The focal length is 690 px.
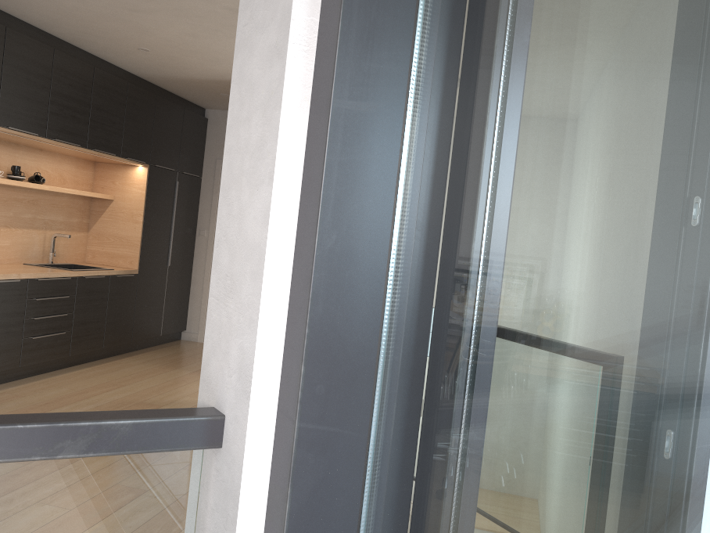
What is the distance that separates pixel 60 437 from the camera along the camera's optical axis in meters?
0.91

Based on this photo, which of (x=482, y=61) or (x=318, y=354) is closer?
(x=482, y=61)

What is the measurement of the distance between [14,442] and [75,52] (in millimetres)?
5447

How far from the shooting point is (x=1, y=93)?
15.8 ft

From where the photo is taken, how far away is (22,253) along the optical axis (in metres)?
6.07

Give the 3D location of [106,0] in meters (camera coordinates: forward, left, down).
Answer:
(4.31, 1.55, -1.66)

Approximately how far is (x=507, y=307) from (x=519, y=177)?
0.15 meters

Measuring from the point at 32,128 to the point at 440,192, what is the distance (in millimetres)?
5030

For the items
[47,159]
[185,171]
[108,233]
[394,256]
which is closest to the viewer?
[394,256]

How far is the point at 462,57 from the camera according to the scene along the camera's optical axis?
89 centimetres

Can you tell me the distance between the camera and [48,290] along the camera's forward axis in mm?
5561

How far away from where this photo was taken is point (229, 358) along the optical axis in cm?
104

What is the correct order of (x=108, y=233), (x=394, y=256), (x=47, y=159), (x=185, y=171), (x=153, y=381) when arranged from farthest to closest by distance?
1. (x=185, y=171)
2. (x=108, y=233)
3. (x=47, y=159)
4. (x=153, y=381)
5. (x=394, y=256)

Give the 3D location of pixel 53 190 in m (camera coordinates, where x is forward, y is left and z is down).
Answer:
(5.99, 2.62, -0.66)

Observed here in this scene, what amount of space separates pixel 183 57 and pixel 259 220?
5059 mm

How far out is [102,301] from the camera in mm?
6327

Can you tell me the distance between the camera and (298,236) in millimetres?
972

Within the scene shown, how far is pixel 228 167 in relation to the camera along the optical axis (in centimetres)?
110

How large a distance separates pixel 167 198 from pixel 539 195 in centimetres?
690

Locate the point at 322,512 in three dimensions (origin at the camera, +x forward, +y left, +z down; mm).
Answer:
(974, 46, 344)

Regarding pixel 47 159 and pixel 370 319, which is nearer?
pixel 370 319

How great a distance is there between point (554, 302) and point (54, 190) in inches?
237

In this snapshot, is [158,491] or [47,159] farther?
[47,159]
